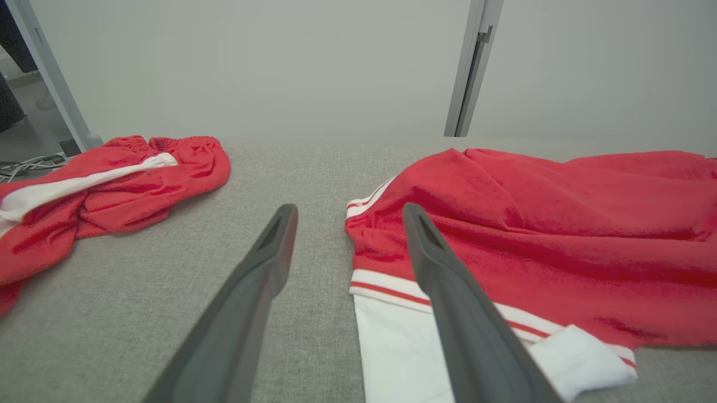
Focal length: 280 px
1. Find the real distance, not the image one, between point (326, 165) and point (173, 303).
20.7 cm
2. Judging by depth only, is point (324, 153) nearer to the viewer than point (261, 210)? Answer yes or no.
No
3. Identify the one closer to the camera: point (595, 225) or point (326, 165).
Point (595, 225)
4. What's the distance from my viewpoint to point (282, 221)?
9.2 cm
5. Tell me which of point (106, 214) and point (173, 303) sits nearer to the lens.
Point (173, 303)
